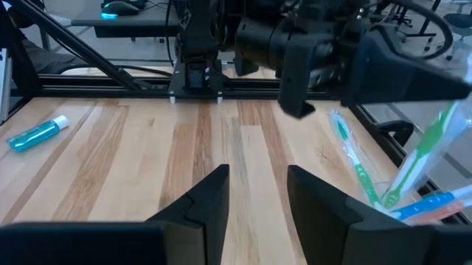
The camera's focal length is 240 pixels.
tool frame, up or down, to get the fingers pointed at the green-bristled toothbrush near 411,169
down
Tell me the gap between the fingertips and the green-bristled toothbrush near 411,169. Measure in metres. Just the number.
0.181
